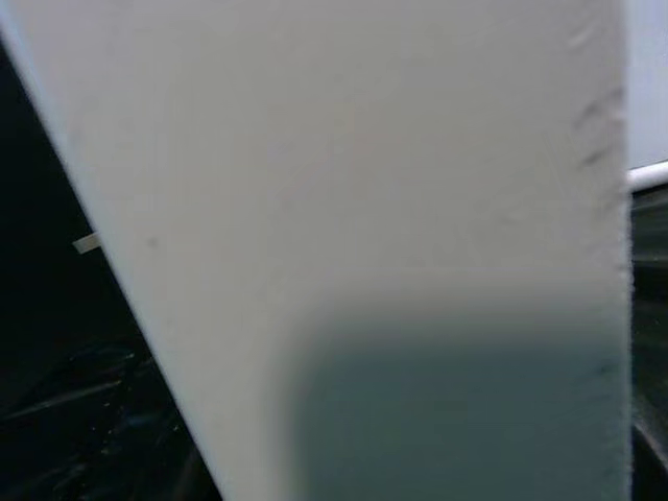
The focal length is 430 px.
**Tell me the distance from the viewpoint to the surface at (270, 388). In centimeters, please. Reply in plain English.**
The depth of the surface at (270, 388) is 6.5 cm.

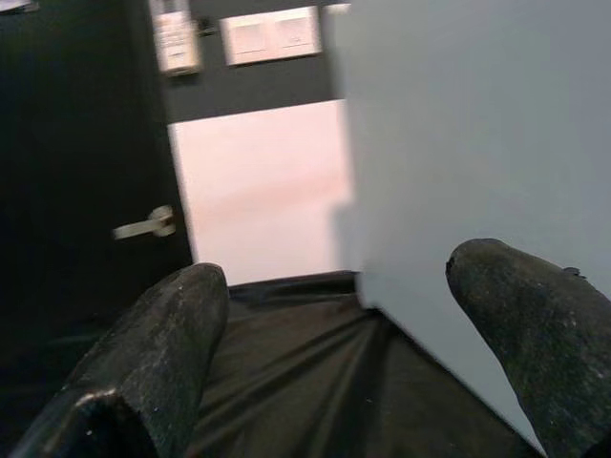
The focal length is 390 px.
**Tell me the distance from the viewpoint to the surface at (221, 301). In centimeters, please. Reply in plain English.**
The depth of the surface at (221, 301) is 9.7 cm.

